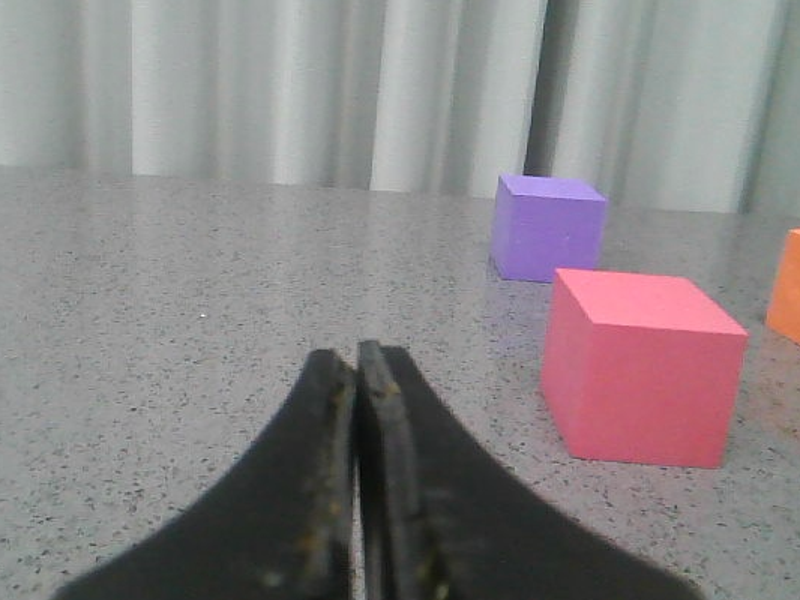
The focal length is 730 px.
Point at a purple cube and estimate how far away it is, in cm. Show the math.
Position in the image: (548, 218)
Edge pixels: (494, 225), (600, 234)
Size in the image = √((600 − 494)² + (234 − 225)²) = 106 px
Physical size ≈ 7.0 cm
Depth = focal length × physical size / size in the image = 730 × 7.0 / 106 = 48.2 cm
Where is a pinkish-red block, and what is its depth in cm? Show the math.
Position in the image: (644, 353)
Edge pixels: (543, 360), (739, 377)
Size in the image = √((739 − 543)² + (377 − 360)²) = 197 px
Physical size ≈ 8.2 cm
Depth = focal length × physical size / size in the image = 730 × 8.2 / 197 = 30.4 cm
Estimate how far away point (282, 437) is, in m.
0.090
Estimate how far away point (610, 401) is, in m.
0.291
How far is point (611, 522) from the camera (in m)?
0.262
